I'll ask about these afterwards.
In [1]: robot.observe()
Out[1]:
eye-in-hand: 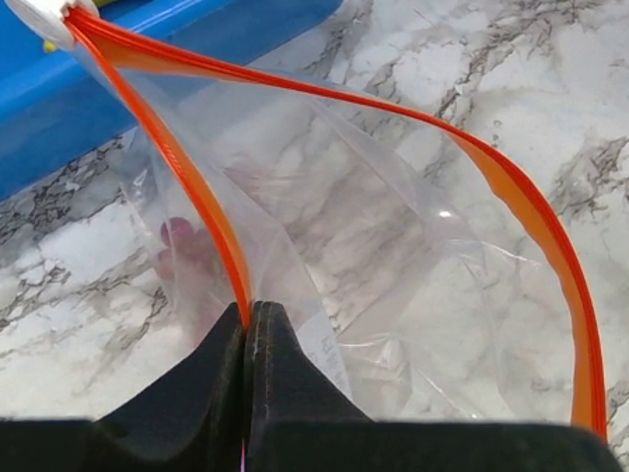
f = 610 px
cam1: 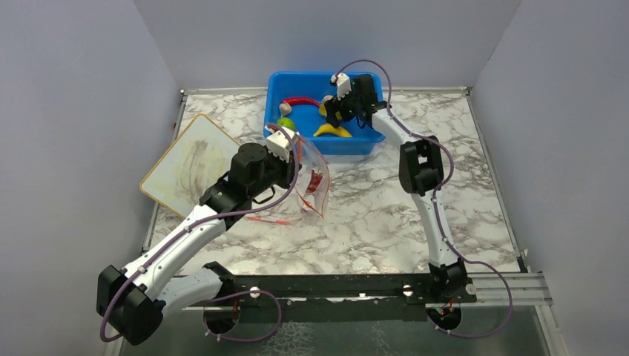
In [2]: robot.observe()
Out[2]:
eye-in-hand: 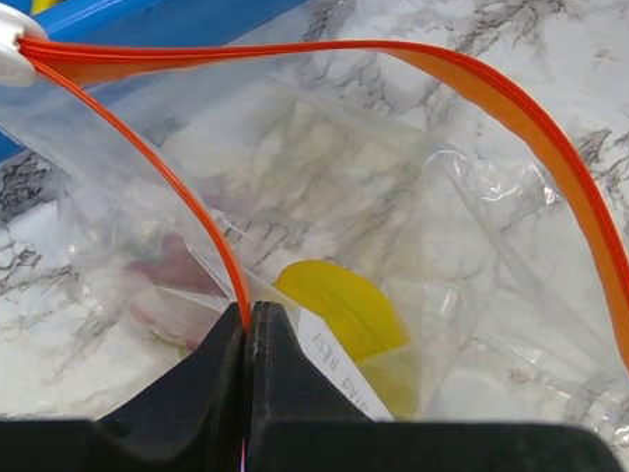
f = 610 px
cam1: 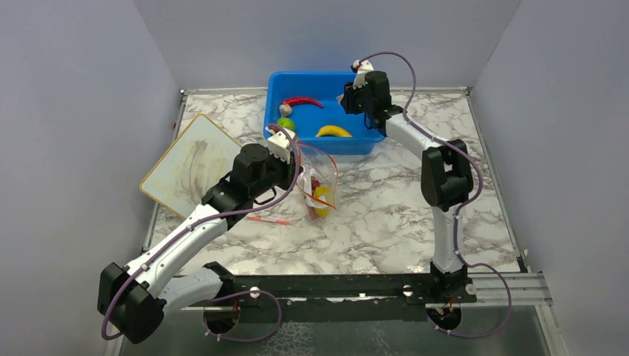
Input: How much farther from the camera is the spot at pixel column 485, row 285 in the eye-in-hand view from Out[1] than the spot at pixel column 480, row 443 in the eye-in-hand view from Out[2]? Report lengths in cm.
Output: 36.7 centimeters
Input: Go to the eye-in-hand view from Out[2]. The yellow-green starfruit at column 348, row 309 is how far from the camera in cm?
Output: 29.8 centimeters
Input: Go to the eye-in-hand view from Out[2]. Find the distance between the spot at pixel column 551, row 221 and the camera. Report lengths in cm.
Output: 42.2 centimeters
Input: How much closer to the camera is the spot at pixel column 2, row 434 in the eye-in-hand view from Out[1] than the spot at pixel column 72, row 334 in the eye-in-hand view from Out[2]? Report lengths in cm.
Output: 29.8 centimeters
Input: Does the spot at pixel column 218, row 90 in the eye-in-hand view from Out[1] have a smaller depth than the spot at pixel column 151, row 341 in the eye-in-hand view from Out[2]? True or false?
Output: false
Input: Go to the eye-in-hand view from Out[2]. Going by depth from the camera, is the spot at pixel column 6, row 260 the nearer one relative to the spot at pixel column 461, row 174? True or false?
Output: true
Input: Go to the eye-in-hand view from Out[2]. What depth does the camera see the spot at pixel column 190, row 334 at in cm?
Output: 33.8 centimeters
